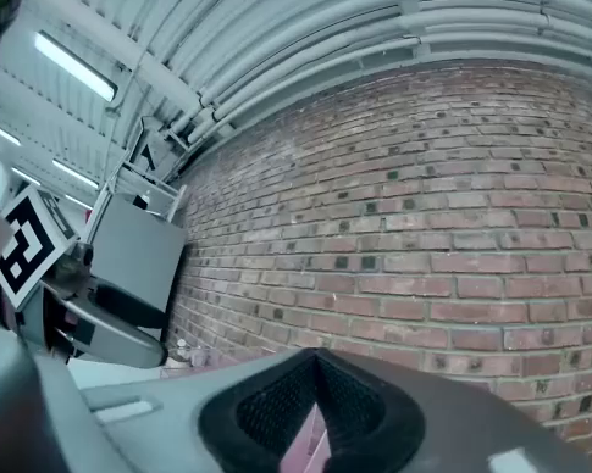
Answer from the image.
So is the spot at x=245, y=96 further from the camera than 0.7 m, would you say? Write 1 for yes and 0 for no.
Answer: 1
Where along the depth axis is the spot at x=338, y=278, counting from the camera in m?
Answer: 0.502 m
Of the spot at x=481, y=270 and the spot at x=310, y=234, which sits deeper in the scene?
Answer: the spot at x=310, y=234
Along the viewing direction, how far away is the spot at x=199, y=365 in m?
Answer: 0.622 m
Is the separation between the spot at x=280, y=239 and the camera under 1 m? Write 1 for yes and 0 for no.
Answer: 1
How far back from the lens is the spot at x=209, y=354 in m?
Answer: 0.677 m
